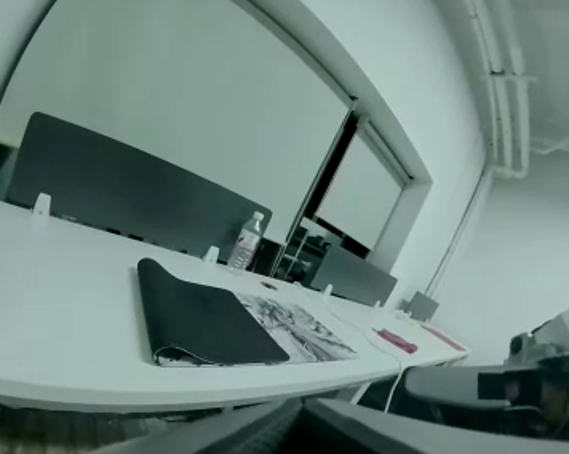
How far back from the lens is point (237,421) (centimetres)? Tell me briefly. Point (237,421) sits 7 cm from the camera.
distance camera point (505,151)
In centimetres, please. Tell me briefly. Looking through the camera, point (505,151) is about 203 cm away.
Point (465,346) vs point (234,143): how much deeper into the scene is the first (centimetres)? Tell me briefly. Measured from the camera, point (465,346) sits behind point (234,143) by 104 cm.
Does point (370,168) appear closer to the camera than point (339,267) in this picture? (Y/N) N
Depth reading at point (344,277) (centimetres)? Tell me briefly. Point (344,277) has a depth from the camera of 124 cm.
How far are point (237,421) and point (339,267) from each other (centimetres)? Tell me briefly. Point (339,267) lies at a distance from point (237,421) of about 117 cm.
